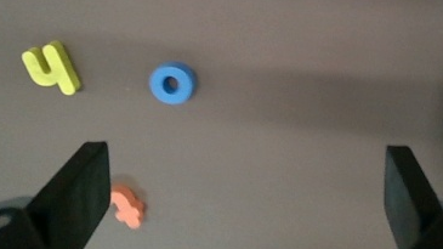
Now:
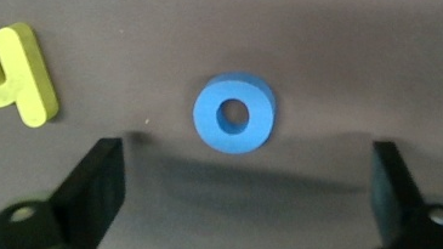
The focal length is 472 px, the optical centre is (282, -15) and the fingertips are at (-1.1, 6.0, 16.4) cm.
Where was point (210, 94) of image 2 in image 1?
[158, 74]
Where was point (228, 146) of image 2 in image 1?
[171, 100]
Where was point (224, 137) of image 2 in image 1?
[168, 96]
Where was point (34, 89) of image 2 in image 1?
[66, 75]
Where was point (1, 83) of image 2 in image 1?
[49, 73]
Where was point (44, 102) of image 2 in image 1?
[72, 82]
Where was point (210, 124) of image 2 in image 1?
[159, 90]
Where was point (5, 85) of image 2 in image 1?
[51, 74]
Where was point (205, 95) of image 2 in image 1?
[155, 75]
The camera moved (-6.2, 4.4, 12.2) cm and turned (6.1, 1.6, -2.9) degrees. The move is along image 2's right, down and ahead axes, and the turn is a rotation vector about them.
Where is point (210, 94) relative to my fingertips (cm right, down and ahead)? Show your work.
In image 1: (158, 74)
Lens distortion: small
Corrected for the turn = (158, 74) rotated by (-6.1, -1.6, 2.9) degrees = (135, 121)
Disparity in x = 135 - 210 = -75 px
Pixels from centre = 135 - 282 = -147 px
Depth = (focal length × move right - pixels from centre × move ahead) / disparity = (472 × (-6.2) - (-147) × 12.2) / (-75) = (-2926.4 - (-1793.4)) / (-75) = -1133 / (-75) = 15.1 cm
Right of the camera = (x - centre x) × depth / focal length = (210 - 282) × 15.1 / 472 = -2.3 cm
Down from the camera = (y - centre y) × depth / focal length = (94 - (-15)) × 15.1 / 472 = 3.5 cm
From the fingertips = (right, down, depth) - fingertips = (-2.3, 3.5, 15.1) - (-1.1, 6.0, 16.4) = (-1.2, -2.5, -1.3) cm
Would closing now pinch that exact spot? no
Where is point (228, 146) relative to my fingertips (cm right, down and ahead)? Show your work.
In image 1: (171, 100)
Lens distortion: small
Corrected for the turn = (171, 100) rotated by (-6.1, -1.6, 2.9) degrees = (146, 149)
Disparity in x = 146 - 228 = -82 px
Pixels from centre = 146 - 282 = -136 px
Depth = (focal length × move right - pixels from centre × move ahead) / disparity = (472 × (-6.2) - (-136) × 12.2) / (-82) = (-2926.4 - (-1659.2)) / (-82) = -1267.2 / (-82) = 15.5 cm
Right of the camera = (x - centre x) × depth / focal length = (228 - 282) × 15.5 / 472 = -1.8 cm
Down from the camera = (y - centre y) × depth / focal length = (146 - (-15)) × 15.5 / 472 = 5.3 cm
From the fingertips = (right, down, depth) - fingertips = (-1.8, 5.3, 15.5) - (-1.1, 6.0, 16.4) = (-0.7, -0.7, -0.9) cm
Would closing now pinch that exact spot? yes
